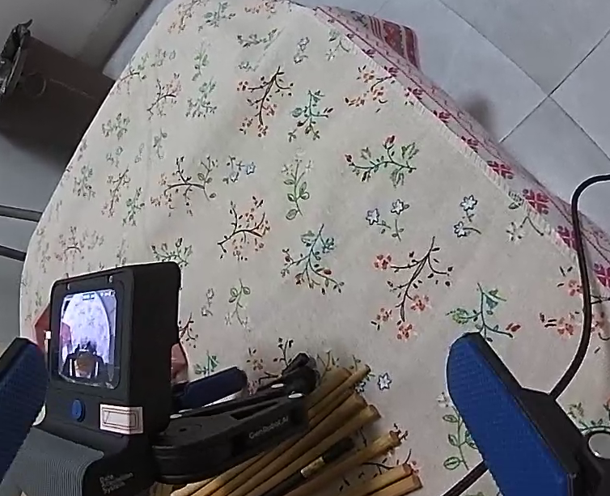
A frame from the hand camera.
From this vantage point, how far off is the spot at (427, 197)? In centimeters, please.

The spot at (427, 197) sits 28.7 centimetres from the camera.

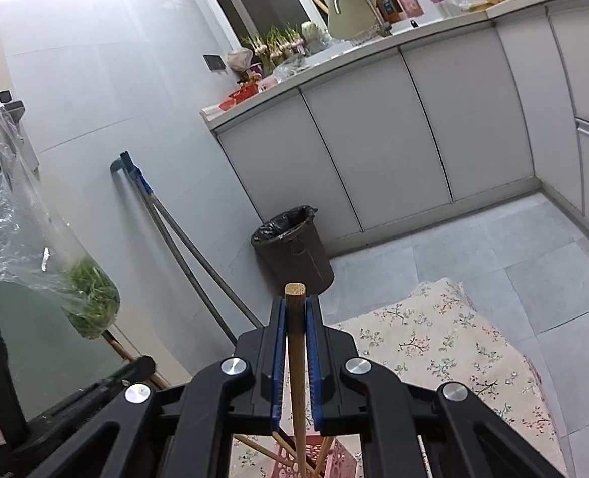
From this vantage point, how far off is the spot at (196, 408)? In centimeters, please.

The spot at (196, 408) sits 6.2 centimetres from the camera.

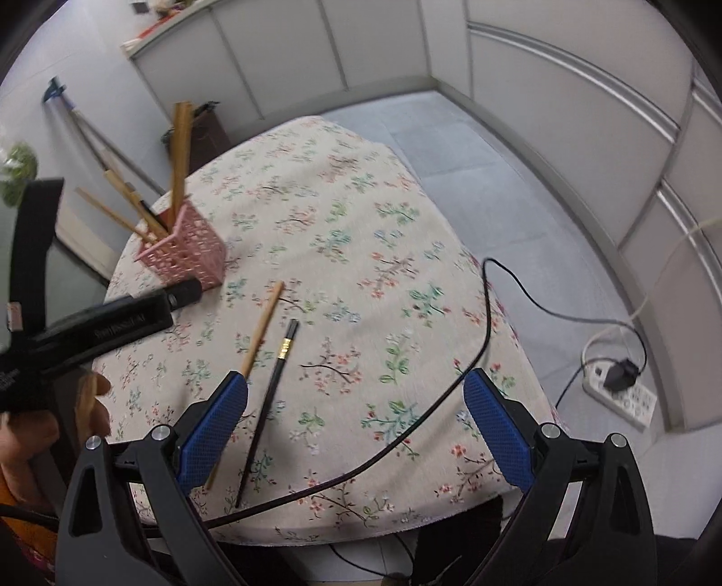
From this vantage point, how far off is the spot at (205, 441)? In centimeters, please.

The spot at (205, 441) sits 7.1 centimetres from the camera.

